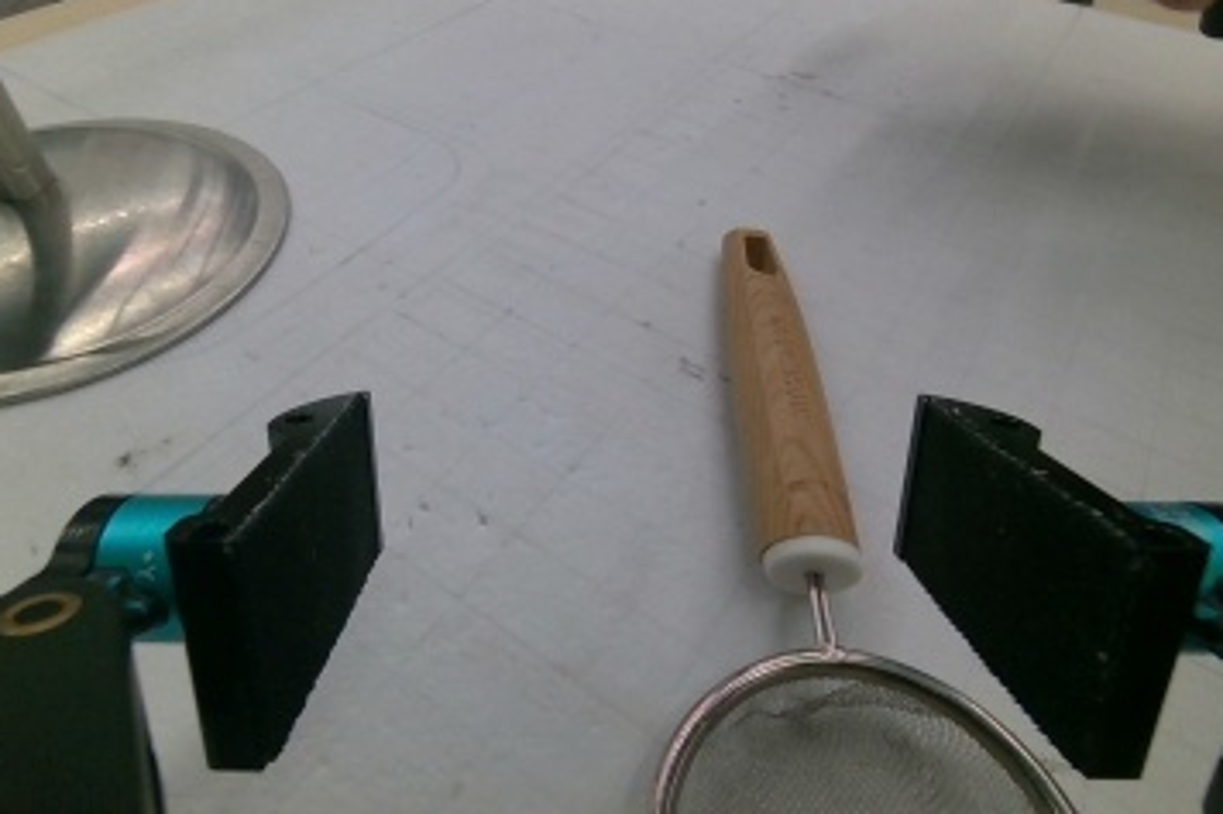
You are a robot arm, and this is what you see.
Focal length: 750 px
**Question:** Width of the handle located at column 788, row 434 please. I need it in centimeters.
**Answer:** Roughly 2.1 centimeters.

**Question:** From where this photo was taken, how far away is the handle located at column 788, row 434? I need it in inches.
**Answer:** That's 6.7 inches.

